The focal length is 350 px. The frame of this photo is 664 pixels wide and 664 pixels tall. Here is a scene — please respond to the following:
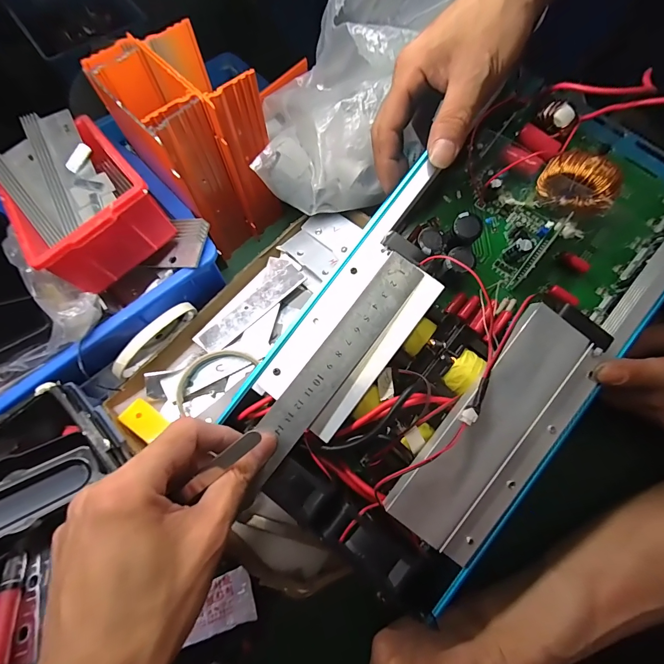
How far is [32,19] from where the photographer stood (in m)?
1.267

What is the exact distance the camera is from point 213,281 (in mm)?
345

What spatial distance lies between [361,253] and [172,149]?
165 millimetres

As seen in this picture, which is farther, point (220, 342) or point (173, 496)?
point (220, 342)

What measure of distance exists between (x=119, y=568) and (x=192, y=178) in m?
0.278

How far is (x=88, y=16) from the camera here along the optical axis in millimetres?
1385

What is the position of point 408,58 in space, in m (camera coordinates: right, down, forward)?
(0.054, -0.193, 0.246)

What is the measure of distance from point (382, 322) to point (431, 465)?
0.313 ft

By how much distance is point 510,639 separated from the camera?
9.27 inches

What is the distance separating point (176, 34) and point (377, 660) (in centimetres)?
49.5

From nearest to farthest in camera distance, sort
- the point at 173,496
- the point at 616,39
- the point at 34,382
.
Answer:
the point at 173,496 < the point at 34,382 < the point at 616,39

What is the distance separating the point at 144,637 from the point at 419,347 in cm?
20.6

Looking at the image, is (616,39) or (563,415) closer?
(563,415)

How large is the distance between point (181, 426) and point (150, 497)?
0.126 feet

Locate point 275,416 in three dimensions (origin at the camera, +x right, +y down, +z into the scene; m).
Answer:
(-0.036, 0.054, 0.223)

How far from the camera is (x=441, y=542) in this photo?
21.7 centimetres

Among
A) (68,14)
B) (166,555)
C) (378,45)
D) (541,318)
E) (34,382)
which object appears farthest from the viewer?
(68,14)

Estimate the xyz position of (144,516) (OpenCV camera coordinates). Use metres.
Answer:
(-0.083, 0.082, 0.156)

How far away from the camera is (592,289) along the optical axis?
281 millimetres

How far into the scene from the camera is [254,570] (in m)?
0.255

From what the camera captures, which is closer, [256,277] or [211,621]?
[211,621]

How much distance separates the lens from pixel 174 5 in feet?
6.754

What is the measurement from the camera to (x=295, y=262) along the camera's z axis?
1.228 feet
